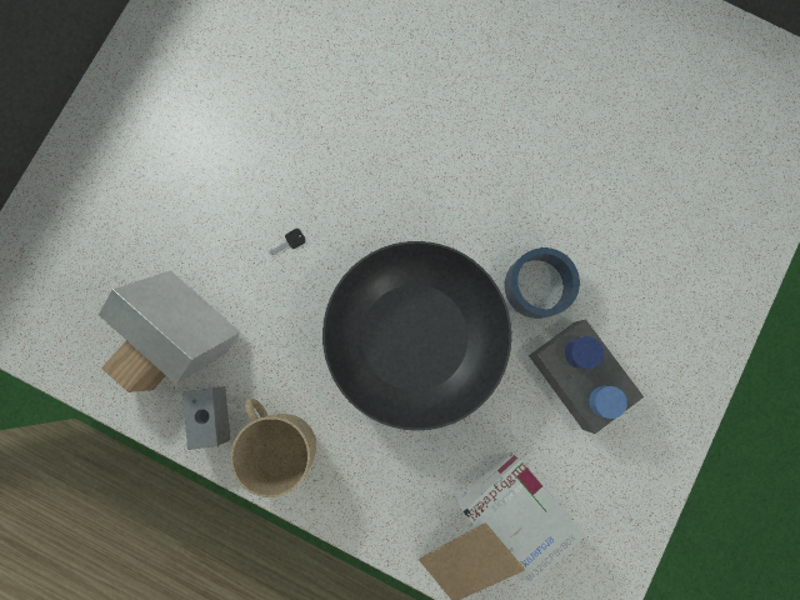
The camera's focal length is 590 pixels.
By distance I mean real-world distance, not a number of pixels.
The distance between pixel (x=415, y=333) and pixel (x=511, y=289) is 0.147 metres.
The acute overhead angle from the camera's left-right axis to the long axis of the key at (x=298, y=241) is 31 degrees.
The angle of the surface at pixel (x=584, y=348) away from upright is 90 degrees.
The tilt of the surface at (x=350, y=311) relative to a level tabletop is 42 degrees.
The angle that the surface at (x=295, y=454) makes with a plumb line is 90 degrees.
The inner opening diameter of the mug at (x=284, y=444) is 0.091 metres.
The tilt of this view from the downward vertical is 7 degrees.
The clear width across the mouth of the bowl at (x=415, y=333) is 0.239 metres.
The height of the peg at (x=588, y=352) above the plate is 0.032 metres.
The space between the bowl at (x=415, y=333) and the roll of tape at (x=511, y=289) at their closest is 0.025 metres.
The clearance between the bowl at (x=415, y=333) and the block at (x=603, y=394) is 0.044 metres.
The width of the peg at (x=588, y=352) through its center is 0.042 metres.
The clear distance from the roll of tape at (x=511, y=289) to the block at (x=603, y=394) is 0.026 metres.
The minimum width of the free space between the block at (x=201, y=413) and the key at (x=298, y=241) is 0.197 metres.
